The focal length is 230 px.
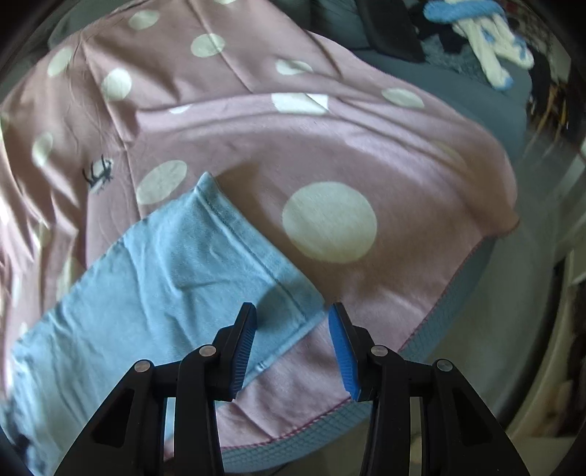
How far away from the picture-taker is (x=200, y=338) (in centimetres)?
12.9

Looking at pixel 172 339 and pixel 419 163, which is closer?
pixel 172 339

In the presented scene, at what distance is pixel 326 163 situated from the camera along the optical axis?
0.612ft

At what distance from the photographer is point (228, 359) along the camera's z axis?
7.4 centimetres

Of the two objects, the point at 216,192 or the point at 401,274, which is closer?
the point at 401,274

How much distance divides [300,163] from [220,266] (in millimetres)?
113

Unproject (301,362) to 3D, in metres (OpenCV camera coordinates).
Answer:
(0.006, 0.067, 0.125)

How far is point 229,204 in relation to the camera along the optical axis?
0.162 metres

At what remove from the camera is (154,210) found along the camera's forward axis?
18.5cm

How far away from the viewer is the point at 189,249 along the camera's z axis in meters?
0.148

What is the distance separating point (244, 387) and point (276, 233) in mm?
106

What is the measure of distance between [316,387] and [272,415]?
35 mm

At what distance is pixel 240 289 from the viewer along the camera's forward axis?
0.139 metres

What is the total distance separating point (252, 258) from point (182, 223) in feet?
0.204

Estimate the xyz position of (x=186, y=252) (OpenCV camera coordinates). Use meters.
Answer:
(-0.075, 0.001, 0.148)

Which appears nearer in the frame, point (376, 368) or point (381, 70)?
point (376, 368)

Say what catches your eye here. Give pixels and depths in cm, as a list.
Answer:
- sheet (366, 154): 18.7 cm
- blue-grey mattress (432, 330): 13.5 cm
- pants (176, 278): 14.3 cm

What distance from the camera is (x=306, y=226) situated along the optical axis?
158mm
